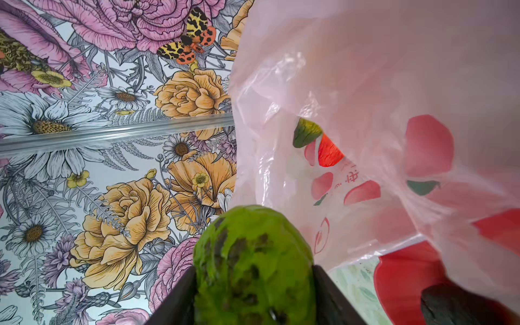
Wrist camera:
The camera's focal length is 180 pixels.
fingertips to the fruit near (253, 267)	Right by 0.0 cm; up by 2.4 cm; back by 1.3 cm
